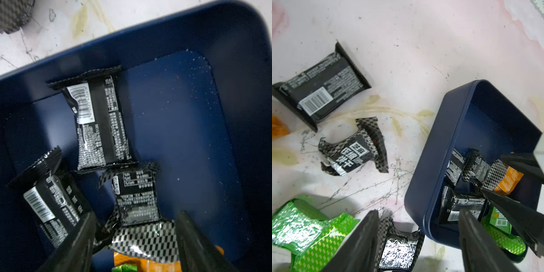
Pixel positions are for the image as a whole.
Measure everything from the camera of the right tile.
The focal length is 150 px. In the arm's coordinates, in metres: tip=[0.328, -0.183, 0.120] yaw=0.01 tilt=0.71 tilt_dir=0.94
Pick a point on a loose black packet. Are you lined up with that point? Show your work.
Loose black packet: at (400, 246)
Spot straight below the gripper: (379, 182)
Gap right in the picture ≈ 0.022 m
Gap up in the picture ≈ -0.068 m
Picture right, in the arm's axes = (cos(yaw), sin(yaw)) = (cos(0.01), sin(0.01)) = (1.000, 0.010)
Picture up, in the arm's axes = (-sin(yaw), cos(yaw)) = (-0.010, 1.000)
Move = gap right · picture right + gap up · picture up = 0.022 · (1.000, 0.010) + (-0.068) · (-0.010, 1.000) = (0.023, -0.068) m
Goal = tip + move = (0.328, -0.183) + (0.023, -0.068) = (0.351, -0.251) m
Length of the move = √(0.023² + (-0.068)²) = 0.072 m
Lined up (within 0.02 m)? 0.072 ≥ 0.02, so no
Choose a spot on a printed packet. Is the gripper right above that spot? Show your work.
Printed packet: at (350, 155)
Spot straight below the gripper: (379, 182)
Gap right in the picture ≈ -0.035 m
Gap up in the picture ≈ 0.033 m
Picture right, in the arm's axes = (cos(yaw), sin(yaw)) = (cos(0.01), sin(0.01)) = (1.000, 0.010)
Picture up, in the arm's axes = (-sin(yaw), cos(yaw)) = (-0.010, 1.000)
Move = gap right · picture right + gap up · picture up = -0.035 · (1.000, 0.010) + 0.033 · (-0.010, 1.000) = (-0.035, 0.033) m
Goal = tip + move = (0.328, -0.183) + (-0.035, 0.033) = (0.293, -0.150) m
Length of the move = √((-0.035)² + 0.033²) = 0.048 m
Lined up (within 0.02 m)? 0.048 ≥ 0.02, so no
